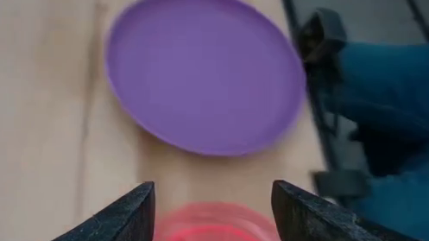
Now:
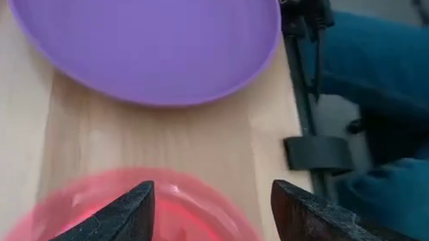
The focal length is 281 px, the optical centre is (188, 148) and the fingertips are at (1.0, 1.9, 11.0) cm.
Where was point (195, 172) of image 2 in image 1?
[245, 204]
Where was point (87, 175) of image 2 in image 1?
[166, 210]
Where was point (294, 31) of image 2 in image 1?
[313, 82]
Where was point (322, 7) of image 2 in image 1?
[335, 67]
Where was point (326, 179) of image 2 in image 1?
[348, 203]
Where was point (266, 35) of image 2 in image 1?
[292, 90]
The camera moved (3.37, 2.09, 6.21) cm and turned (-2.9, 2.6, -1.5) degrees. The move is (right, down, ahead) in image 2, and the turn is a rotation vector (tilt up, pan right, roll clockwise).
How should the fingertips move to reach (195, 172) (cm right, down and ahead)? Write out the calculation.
In image 1: (245, 204)
Lens distortion: small
With the camera's turn undone = (245, 204) rotated by (2.9, -2.6, 1.5) degrees = (230, 190)
Disparity in x = 230 - 195 = 35 px
Pixels from centre = 230 - 188 = 42 px
Depth = (focal length * move right - pixels from centre * move ahead) / disparity = (281 * 3.37 - 42 * 6.21) / 35 = (946.97 - 260.82) / 35 = 686.15 / 35 = 19.6 cm
Right of the camera = (x - centre x) * depth / focal length = (195 - 188) * 19.6 / 281 = 0.5 cm
Down from the camera = (y - centre y) * depth / focal length = (172 - 148) * 19.6 / 281 = 1.7 cm
From the fingertips = (right, down, depth) - fingertips = (0.5, 1.7, 19.6) - (1.0, 1.9, 11.0) = (-0.5, -0.2, 8.6) cm
Between the fingers? no
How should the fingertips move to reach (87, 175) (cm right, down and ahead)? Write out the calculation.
In image 1: (166, 210)
Lens distortion: small
With the camera's turn undone = (166, 210) rotated by (2.9, -2.6, 1.5) degrees = (152, 195)
Disparity in x = 152 - 87 = 65 px
Pixels from centre = 152 - 188 = -36 px
Depth = (focal length * move right - pixels from centre * move ahead) / disparity = (281 * 3.37 - (-36) * 6.21) / 65 = (946.97 - (-223.56)) / 65 = 1170.53 / 65 = 18.0 cm
Right of the camera = (x - centre x) * depth / focal length = (87 - 188) * 18.0 / 281 = -6.5 cm
Down from the camera = (y - centre y) * depth / focal length = (175 - 148) * 18.0 / 281 = 1.7 cm
From the fingertips = (right, down, depth) - fingertips = (-6.5, 1.7, 18.0) - (1.0, 1.9, 11.0) = (-7.5, -0.2, 7.0) cm
Between the fingers? no
